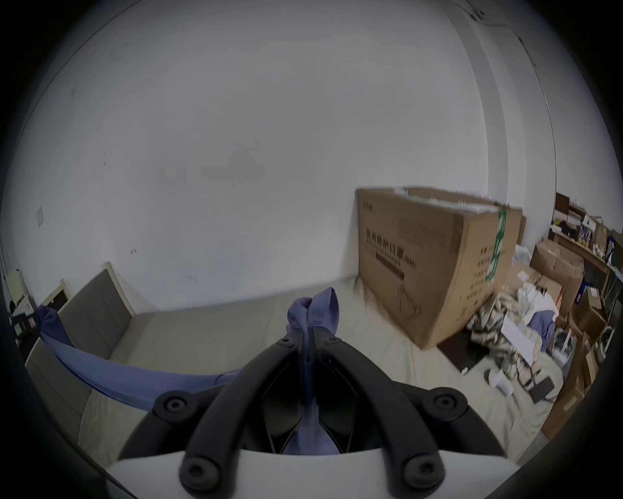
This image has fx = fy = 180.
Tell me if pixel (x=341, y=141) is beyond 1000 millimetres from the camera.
No
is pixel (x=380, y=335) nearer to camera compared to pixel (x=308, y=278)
Yes
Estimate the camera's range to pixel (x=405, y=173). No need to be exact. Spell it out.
Nine hundred twenty millimetres
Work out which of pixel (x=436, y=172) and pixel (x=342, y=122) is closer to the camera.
Pixel (x=342, y=122)
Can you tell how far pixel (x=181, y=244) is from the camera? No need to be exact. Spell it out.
Seven hundred fifty-three millimetres
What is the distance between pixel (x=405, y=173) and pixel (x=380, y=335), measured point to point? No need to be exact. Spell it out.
Eight hundred seventy-one millimetres
